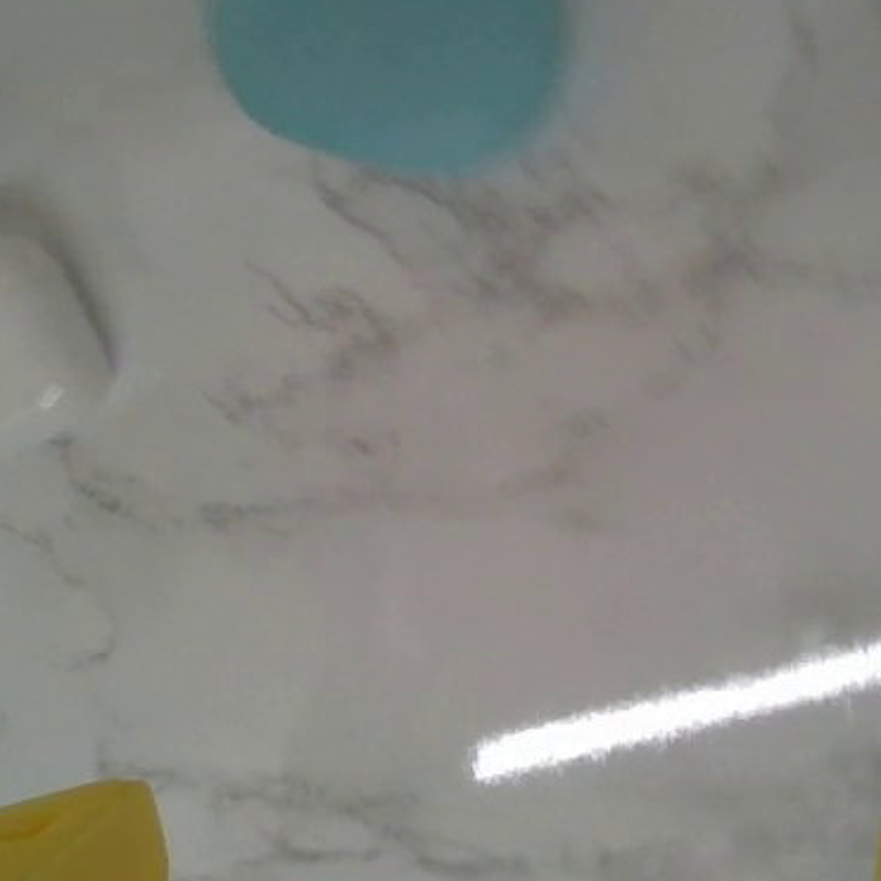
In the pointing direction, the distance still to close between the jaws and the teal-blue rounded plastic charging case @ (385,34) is 95 mm.
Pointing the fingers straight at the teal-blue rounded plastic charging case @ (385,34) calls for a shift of 22 mm to the left and 70 mm up.
